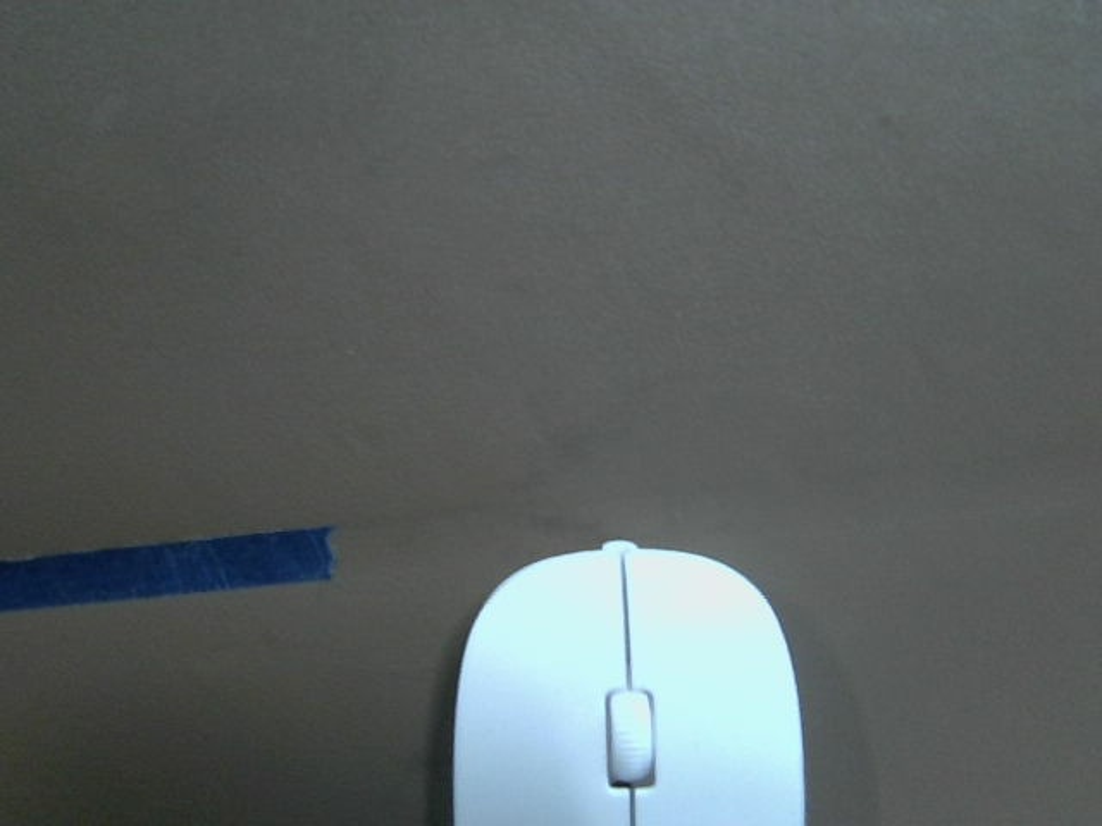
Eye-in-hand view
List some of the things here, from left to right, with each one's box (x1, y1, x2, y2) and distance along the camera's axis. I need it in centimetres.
1. blue tape strip: [0, 527, 334, 611]; 14.3 cm
2. white computer mouse: [453, 540, 804, 826]; 12.4 cm

